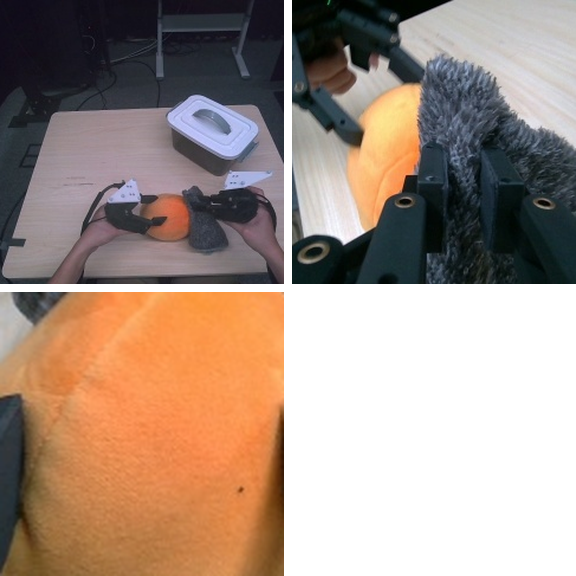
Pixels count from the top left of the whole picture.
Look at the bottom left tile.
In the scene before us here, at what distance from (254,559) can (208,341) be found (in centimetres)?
4.1

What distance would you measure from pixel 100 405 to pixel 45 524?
0.073 feet

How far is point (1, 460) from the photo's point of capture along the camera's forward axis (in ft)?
0.248

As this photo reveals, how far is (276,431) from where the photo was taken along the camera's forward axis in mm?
96

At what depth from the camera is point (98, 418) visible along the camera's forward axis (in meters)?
0.082

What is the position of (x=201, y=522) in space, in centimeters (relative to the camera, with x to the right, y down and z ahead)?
(1.0, 1.5, 8.4)

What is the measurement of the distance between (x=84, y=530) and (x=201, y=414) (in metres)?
0.029

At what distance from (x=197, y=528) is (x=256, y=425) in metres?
0.023

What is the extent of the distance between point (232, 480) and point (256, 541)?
0.042 feet

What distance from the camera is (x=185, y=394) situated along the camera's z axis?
86mm

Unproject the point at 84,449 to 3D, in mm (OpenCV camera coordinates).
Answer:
(-10, 3, 81)

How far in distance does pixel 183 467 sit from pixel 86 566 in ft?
0.076

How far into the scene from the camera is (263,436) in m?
0.093

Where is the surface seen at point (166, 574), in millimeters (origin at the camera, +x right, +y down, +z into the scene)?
(4, 23, 82)

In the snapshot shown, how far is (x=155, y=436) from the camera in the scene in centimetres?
8.3

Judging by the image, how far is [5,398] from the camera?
0.088 metres

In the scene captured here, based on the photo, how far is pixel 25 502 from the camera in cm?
8.5

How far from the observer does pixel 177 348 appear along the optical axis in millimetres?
89
